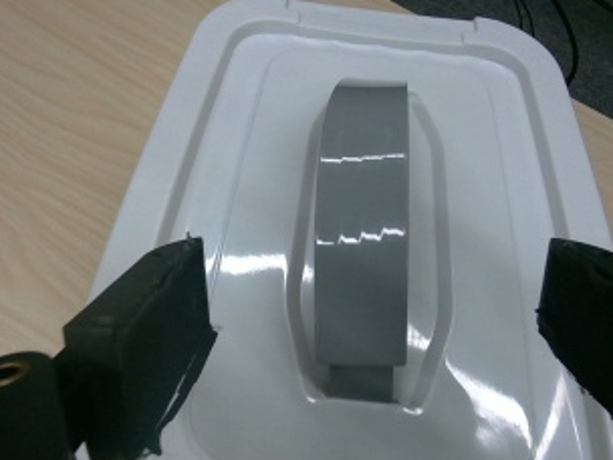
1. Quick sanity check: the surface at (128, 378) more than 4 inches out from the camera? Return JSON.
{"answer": false}
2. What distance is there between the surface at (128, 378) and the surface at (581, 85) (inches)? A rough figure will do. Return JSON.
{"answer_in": 53}
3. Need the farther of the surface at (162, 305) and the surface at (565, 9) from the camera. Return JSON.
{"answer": "surface at (565, 9)"}
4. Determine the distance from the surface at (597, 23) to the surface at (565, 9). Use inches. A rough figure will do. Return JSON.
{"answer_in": 4}
